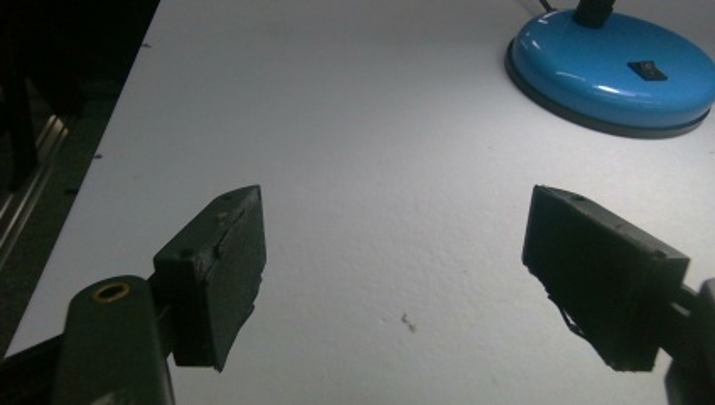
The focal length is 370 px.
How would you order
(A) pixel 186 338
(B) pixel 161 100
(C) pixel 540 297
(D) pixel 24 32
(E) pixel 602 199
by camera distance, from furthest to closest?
1. (D) pixel 24 32
2. (B) pixel 161 100
3. (E) pixel 602 199
4. (C) pixel 540 297
5. (A) pixel 186 338

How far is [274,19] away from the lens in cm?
32.3

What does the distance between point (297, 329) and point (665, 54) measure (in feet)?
1.020

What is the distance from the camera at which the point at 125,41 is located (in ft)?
4.090

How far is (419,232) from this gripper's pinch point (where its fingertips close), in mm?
77

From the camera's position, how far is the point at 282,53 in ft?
0.943

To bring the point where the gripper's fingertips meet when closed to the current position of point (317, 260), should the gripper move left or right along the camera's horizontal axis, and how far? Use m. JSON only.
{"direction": "left", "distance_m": 0.028}

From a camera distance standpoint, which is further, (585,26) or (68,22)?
(68,22)

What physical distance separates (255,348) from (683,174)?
0.261 metres

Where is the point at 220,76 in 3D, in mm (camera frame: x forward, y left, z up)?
(263, 99, 91)

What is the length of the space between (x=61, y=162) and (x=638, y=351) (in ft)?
5.008

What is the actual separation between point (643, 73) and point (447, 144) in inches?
5.66

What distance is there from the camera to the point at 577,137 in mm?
238

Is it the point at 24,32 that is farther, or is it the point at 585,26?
the point at 24,32

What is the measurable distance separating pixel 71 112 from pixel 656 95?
1.620 m

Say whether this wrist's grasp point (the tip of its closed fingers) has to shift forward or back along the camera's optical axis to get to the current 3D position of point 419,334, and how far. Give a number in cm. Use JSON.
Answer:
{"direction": "forward", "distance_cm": 3.9}

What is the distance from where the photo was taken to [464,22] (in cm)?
33.4

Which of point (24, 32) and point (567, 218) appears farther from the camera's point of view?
point (24, 32)

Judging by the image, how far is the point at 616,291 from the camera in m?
0.070

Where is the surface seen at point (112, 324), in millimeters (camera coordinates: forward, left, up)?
(53, 36, -18)

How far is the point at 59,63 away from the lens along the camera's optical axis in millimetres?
1167

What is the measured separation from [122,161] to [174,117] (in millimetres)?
44

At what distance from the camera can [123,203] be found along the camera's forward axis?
0.187 meters

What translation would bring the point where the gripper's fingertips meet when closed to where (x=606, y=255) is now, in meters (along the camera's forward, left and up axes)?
(-0.039, -0.040, -0.009)

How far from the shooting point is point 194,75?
0.264 meters

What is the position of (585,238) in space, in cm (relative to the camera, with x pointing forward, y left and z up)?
(7.7, -4.9, -0.8)

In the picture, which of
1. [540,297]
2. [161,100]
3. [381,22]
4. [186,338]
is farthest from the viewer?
[381,22]
